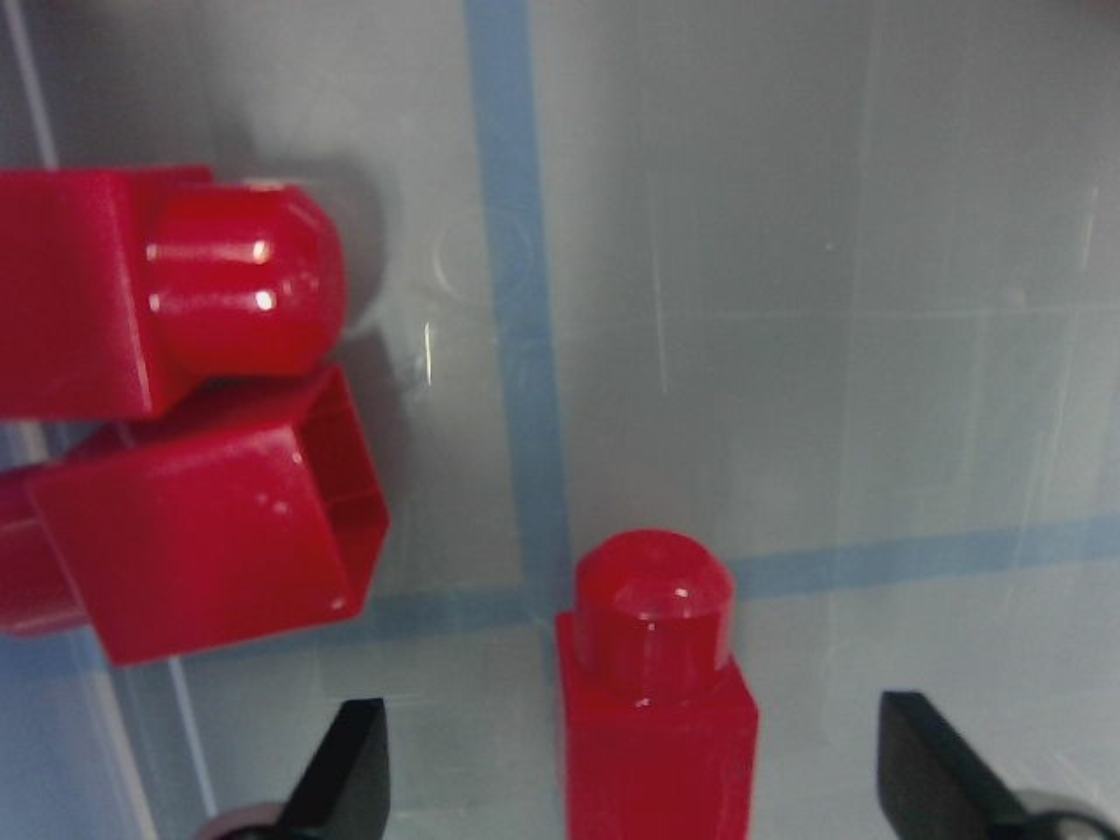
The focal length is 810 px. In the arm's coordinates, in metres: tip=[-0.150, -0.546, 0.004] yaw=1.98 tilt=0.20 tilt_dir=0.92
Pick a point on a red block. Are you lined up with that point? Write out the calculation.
Red block: at (658, 692)
Spot straight below the gripper: (627, 714)
Gap right in the picture ≈ 0.002 m
Gap up in the picture ≈ 0.021 m
Picture right, in the arm's axes = (cos(yaw), sin(yaw)) = (cos(1.98), sin(1.98)) = (-0.398, 0.917)
Picture up, in the arm's axes = (-sin(yaw), cos(yaw)) = (-0.917, -0.398)
Move = gap right · picture right + gap up · picture up = 0.002 · (-0.398, 0.917) + 0.021 · (-0.917, -0.398) = (-0.020, -0.007) m
New position = tip + move = (-0.150, -0.546) + (-0.020, -0.007) = (-0.170, -0.553) m
Distance to move = √((-0.020)² + (-0.007)²) = 0.021 m
Lined up (within 0.02 m)? 0.021 ≥ 0.02, so no
